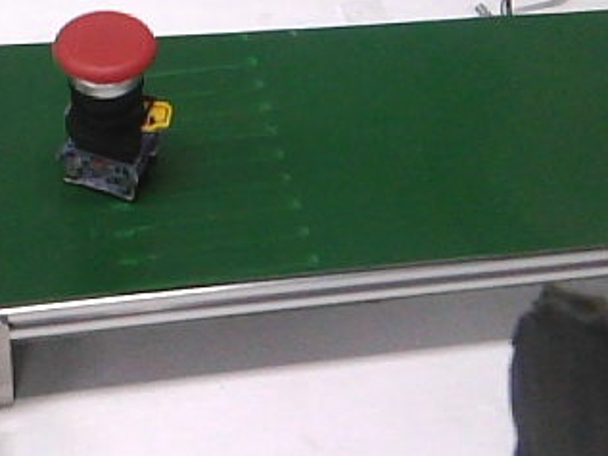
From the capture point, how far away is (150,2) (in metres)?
0.566

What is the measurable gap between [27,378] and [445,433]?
183 mm

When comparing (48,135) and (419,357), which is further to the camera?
(419,357)

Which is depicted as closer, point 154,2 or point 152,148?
point 152,148

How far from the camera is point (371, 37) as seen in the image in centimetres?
47.1

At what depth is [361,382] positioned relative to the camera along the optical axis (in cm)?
43.7

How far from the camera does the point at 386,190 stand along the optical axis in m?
0.414

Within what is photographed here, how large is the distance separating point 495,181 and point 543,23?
0.116m

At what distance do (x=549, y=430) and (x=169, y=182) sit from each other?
30.4cm

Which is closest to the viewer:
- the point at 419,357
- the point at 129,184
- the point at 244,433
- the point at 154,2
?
the point at 129,184

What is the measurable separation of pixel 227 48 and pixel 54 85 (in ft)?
0.282

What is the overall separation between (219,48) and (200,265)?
0.126m

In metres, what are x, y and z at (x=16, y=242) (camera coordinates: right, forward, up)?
(-0.114, 0.367, -0.006)

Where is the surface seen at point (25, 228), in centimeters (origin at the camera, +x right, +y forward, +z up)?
(-11.1, 37.1, -0.1)

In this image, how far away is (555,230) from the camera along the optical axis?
1.359ft

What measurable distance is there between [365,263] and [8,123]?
16.6 cm

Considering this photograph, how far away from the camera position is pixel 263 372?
431 millimetres

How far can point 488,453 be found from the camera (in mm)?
425

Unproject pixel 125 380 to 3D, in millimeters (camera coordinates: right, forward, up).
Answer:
(-78, 416, -67)

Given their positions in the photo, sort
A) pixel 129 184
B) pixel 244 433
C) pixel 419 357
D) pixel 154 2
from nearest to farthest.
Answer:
pixel 129 184 < pixel 244 433 < pixel 419 357 < pixel 154 2

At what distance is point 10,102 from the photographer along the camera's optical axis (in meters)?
0.410

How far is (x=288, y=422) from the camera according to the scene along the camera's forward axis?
41.9cm
